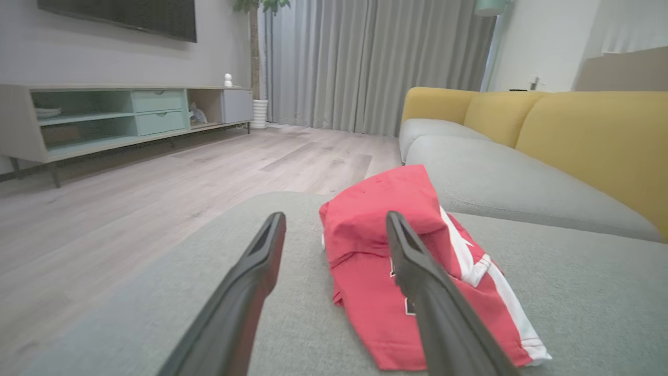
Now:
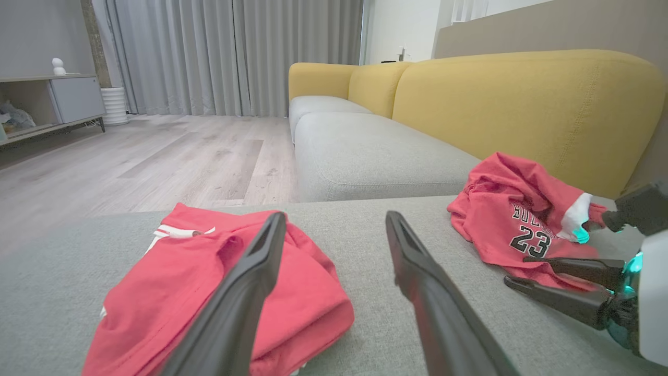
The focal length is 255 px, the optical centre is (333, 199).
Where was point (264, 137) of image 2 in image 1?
[373, 153]
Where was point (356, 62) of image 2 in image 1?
[477, 89]
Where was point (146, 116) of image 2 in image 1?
[278, 124]
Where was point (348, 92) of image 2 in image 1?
[465, 118]
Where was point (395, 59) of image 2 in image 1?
[526, 88]
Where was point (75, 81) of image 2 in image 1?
[238, 92]
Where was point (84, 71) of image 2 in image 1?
[244, 85]
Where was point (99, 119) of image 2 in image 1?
[247, 123]
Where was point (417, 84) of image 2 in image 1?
[552, 116]
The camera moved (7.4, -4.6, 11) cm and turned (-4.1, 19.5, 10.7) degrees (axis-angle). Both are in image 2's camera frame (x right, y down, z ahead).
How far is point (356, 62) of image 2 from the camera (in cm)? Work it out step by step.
Match in image 1: (477, 89)
Lens distortion: small
Without the rotation = (477, 89) rotated by (4.1, -19.5, -10.7) degrees = (359, 64)
Parallax in x = 359 - 356 = 3 px, too small to triangulate
Depth by eye ≈ 335.2 cm
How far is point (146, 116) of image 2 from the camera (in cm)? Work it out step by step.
Match in image 1: (278, 124)
Lens distortion: small
Without the rotation = (278, 124) rotated by (4.1, -19.5, -10.7) degrees = (155, 113)
Parallax in x = 155 - 146 = 9 px, too small to triangulate
Depth by eye ≈ 303.9 cm
